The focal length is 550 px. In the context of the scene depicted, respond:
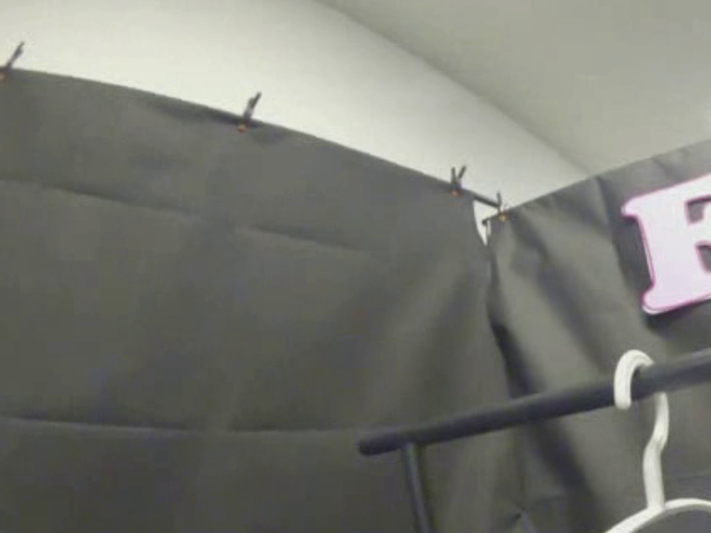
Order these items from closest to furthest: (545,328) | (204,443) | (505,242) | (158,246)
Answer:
(204,443) < (158,246) < (545,328) < (505,242)

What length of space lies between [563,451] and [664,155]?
3.072 ft

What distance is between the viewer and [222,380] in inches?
36.94

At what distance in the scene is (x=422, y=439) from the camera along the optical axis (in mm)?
403

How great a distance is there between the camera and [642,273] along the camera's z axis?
3.727 ft

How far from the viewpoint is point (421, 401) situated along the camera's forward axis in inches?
44.29

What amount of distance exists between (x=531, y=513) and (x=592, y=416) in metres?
0.288

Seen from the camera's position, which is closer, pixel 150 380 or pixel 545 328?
pixel 150 380

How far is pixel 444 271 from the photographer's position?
4.689ft

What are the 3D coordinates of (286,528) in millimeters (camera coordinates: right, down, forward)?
(-154, 478, 817)

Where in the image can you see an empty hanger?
(636, 522)

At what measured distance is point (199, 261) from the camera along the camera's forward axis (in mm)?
1065

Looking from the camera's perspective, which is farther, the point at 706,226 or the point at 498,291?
the point at 498,291

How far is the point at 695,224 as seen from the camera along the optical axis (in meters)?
1.076

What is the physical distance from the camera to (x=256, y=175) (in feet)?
4.250

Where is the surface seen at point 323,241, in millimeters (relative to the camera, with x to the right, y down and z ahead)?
(-78, -68, 1279)

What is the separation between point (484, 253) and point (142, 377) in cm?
107.4

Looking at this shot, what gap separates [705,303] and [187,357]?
41.67 inches
